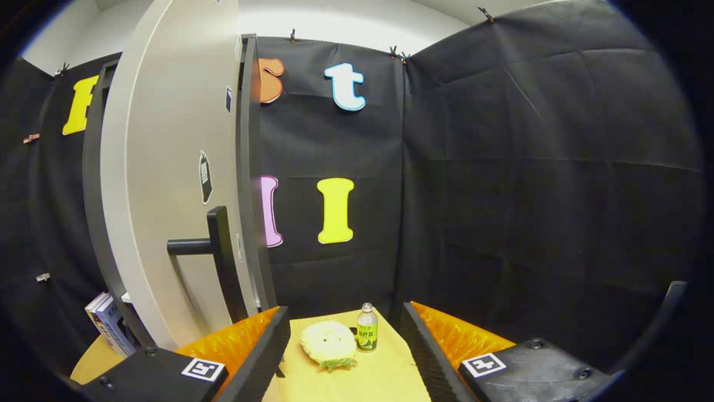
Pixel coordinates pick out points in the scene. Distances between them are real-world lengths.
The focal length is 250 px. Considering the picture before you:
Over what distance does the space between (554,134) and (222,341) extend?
2.936ft

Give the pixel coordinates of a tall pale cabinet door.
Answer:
(169, 170)

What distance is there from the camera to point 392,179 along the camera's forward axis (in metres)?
1.183

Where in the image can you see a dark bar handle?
[215, 248]

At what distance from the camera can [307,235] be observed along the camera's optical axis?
1.022 m

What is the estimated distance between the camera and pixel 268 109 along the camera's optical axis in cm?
90.6

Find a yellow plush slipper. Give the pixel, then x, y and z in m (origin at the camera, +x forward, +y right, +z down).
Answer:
[327,344], at (0.596, -0.078, 0.460)

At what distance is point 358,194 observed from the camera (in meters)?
1.112

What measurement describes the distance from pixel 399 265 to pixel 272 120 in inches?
38.03

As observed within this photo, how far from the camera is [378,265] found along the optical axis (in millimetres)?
1190

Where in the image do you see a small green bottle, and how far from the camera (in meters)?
(367,328), 0.647 meters

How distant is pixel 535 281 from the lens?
2.154ft

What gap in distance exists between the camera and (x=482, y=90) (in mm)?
781

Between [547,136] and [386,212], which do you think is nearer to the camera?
[547,136]

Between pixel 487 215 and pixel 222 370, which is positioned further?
pixel 487 215

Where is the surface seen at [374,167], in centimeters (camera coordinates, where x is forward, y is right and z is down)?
(113.8, 8.1, -17.5)

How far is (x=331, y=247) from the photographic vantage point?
1.075 meters

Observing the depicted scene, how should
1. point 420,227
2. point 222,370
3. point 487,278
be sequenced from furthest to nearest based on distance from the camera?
1. point 420,227
2. point 487,278
3. point 222,370

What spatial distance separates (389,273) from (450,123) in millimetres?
866

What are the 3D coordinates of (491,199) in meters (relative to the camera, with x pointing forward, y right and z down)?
(0.824, 0.488, -0.009)

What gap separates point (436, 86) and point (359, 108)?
1.230ft
